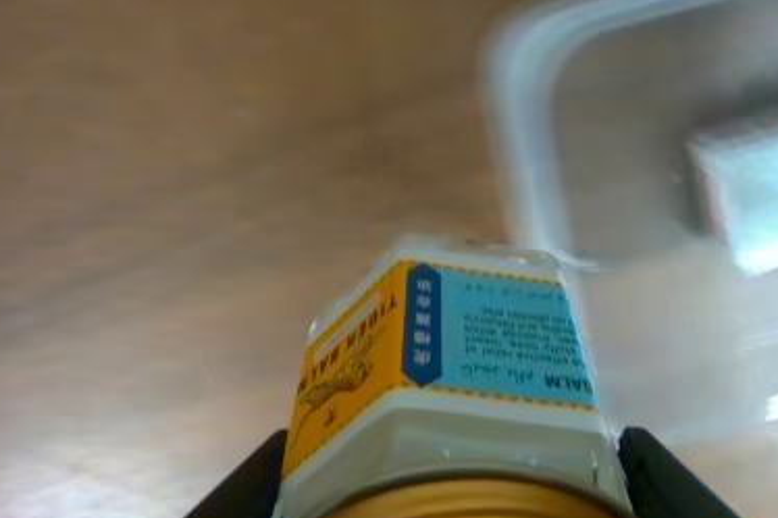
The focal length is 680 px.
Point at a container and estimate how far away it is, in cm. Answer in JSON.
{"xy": [450, 444], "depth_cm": 6.7}
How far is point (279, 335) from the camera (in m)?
0.283
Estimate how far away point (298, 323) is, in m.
0.283
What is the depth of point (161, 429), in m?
0.290
